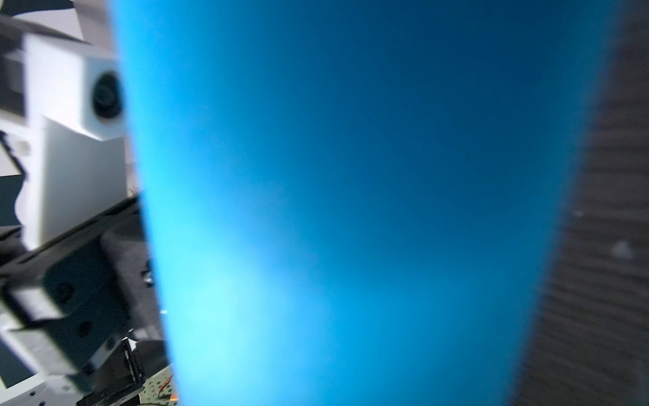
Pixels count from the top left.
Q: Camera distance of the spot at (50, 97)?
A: 8.2 cm
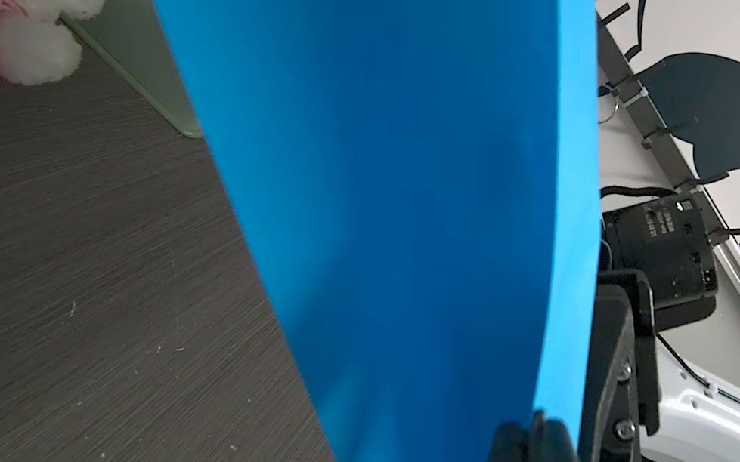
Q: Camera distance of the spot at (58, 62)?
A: 47.6 cm
